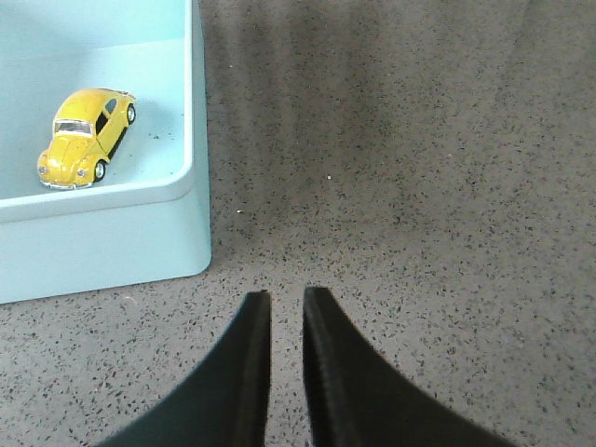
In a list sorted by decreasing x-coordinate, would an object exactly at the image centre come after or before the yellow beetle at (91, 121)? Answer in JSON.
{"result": "before"}

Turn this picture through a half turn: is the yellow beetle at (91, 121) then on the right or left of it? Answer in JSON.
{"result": "right"}

